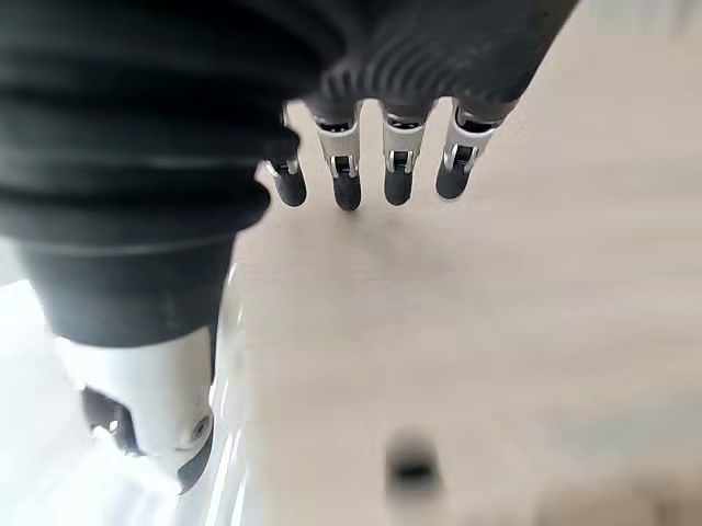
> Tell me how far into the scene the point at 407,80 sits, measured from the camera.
6 cm from the camera.
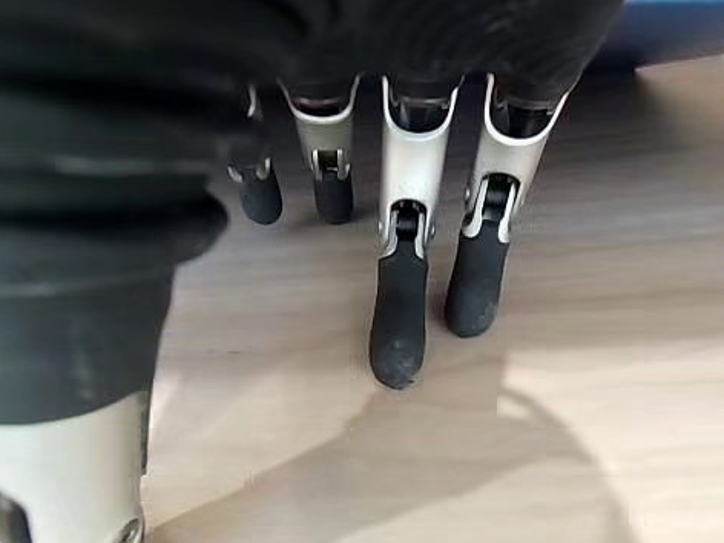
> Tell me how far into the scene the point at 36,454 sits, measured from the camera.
5 cm from the camera.
